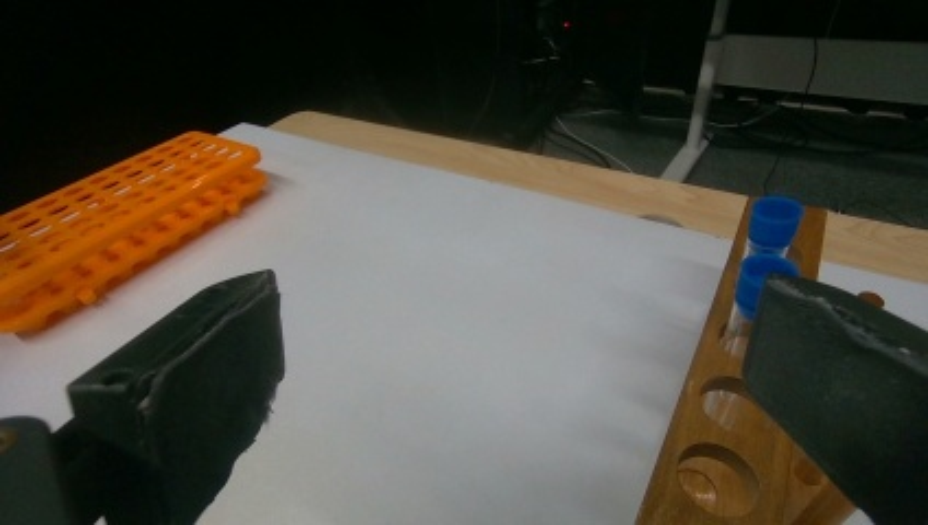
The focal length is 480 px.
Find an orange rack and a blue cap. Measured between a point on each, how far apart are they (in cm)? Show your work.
Orange rack: pixel (88, 235), depth ≈ 37.0 cm
Blue cap: pixel (775, 211), depth ≈ 17.4 cm
Gap in the image plane ≈ 40.9 cm
Depth gap = 37.0 − 17.4 = 19.6 cm
Total distance = √(gap in the image plane² + depth gap²) = √(40.9² + 19.6²) = 45.4 cm
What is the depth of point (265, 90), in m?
1.330
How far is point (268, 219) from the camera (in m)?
0.448
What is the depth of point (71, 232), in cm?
37.5
